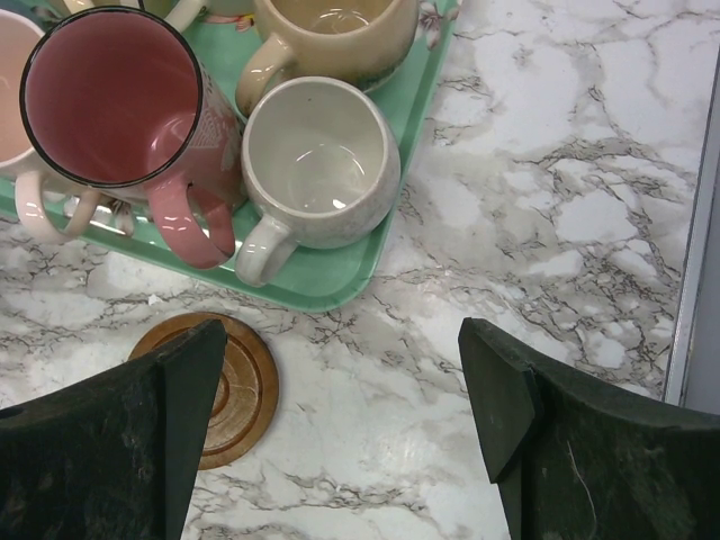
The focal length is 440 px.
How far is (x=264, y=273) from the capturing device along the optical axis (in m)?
0.253

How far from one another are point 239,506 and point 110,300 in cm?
17.6

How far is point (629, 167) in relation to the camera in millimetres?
324

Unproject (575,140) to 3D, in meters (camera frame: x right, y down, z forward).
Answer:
(0.158, -0.098, 0.325)

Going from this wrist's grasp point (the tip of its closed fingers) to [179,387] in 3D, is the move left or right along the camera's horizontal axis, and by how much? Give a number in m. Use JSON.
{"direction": "left", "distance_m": 0.039}

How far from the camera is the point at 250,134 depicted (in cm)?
23.4

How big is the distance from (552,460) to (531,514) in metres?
0.019

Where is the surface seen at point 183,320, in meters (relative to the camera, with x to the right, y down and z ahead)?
(-0.126, 0.034, 0.312)

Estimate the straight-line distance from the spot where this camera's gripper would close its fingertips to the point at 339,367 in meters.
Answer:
0.177

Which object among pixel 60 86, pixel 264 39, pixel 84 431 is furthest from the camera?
pixel 264 39

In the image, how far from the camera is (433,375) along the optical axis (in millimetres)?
317

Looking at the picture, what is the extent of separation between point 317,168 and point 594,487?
28.2cm

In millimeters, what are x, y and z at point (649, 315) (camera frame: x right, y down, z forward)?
(208, 31, 317)

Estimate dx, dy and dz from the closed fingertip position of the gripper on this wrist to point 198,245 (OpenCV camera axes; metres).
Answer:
(-0.072, -0.031, 0.065)

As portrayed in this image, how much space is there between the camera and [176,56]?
0.218 meters

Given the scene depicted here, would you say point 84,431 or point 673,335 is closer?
point 84,431

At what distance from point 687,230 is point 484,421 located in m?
0.293

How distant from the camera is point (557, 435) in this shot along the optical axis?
0.079 metres

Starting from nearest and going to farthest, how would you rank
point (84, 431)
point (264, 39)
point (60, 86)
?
1. point (84, 431)
2. point (60, 86)
3. point (264, 39)

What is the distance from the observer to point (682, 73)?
0.327 m

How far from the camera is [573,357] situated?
1.038ft

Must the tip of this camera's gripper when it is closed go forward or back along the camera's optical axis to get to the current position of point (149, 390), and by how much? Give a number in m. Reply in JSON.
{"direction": "back", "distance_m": 0.055}

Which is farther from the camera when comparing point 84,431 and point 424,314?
point 424,314

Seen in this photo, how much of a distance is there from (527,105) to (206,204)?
240 millimetres

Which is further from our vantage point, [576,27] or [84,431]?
[576,27]

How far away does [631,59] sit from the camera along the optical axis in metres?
0.328

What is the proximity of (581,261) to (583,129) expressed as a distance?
0.098 m
